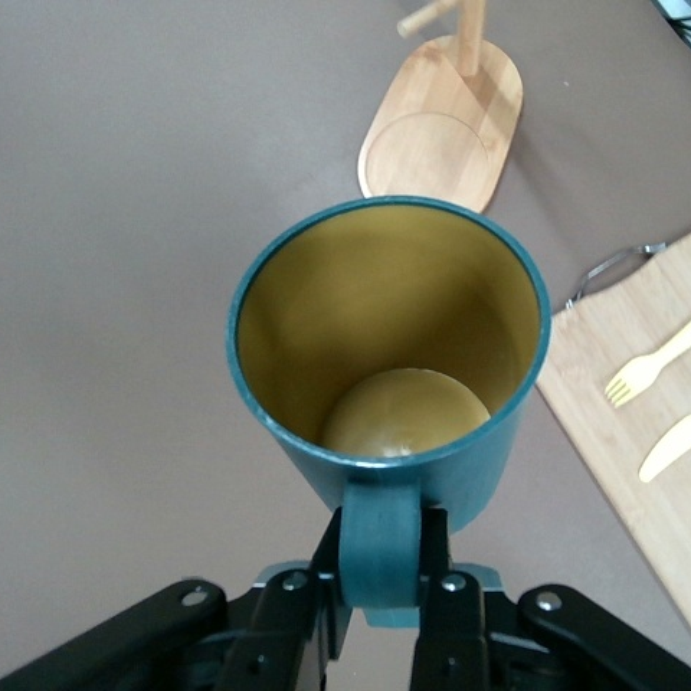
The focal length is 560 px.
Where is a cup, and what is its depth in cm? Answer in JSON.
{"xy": [387, 324], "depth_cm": 18.9}
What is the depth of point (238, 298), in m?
0.14
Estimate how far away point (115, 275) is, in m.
0.55
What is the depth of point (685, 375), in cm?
50.2
